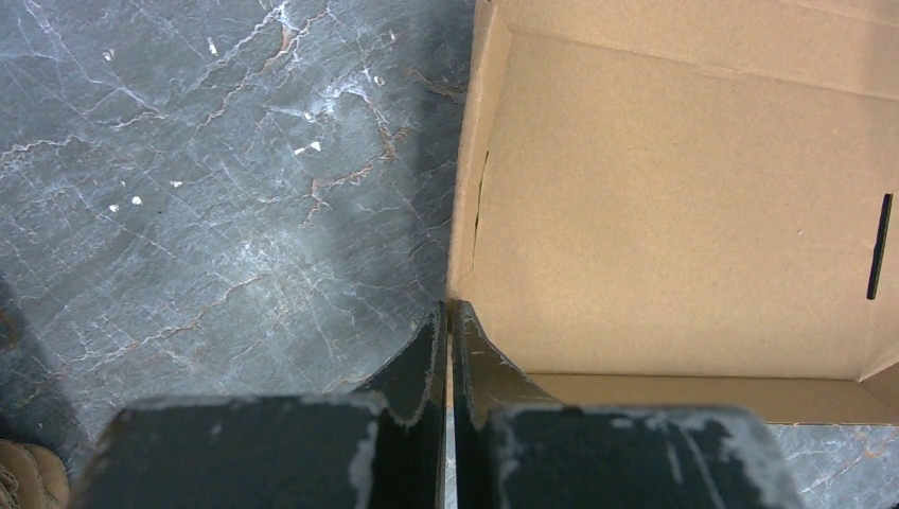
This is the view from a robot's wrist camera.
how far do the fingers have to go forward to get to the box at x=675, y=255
4.2 centimeters
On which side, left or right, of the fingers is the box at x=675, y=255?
Right
